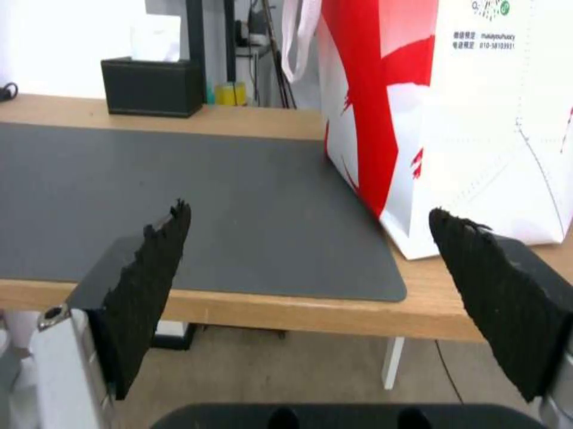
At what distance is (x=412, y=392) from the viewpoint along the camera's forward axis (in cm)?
116.4

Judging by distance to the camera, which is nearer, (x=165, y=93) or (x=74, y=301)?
(x=74, y=301)

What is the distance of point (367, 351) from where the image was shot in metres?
1.30

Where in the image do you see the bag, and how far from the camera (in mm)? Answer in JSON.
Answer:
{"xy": [454, 113], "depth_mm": 264}

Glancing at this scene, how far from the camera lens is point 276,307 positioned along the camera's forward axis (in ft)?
0.84

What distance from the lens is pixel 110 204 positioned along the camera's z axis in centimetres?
36.9

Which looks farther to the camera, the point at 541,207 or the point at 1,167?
the point at 1,167

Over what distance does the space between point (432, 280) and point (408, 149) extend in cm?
9.9

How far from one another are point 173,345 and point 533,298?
137.9cm

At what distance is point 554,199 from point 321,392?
1.01 meters

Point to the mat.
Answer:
(178, 193)

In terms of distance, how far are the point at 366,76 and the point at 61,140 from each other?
22.42 inches

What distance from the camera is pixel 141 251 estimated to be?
88 millimetres

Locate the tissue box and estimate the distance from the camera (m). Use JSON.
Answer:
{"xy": [152, 86], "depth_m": 0.691}

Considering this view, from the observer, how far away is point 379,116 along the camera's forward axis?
11.49 inches

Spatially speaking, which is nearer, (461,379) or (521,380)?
(521,380)

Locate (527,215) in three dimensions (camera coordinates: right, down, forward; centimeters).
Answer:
(25.0, 0.1, 30.4)

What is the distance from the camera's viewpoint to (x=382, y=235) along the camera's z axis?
1.111 ft

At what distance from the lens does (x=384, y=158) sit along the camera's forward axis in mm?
300

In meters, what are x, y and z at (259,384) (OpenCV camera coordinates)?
(-0.119, 0.510, 1.158)
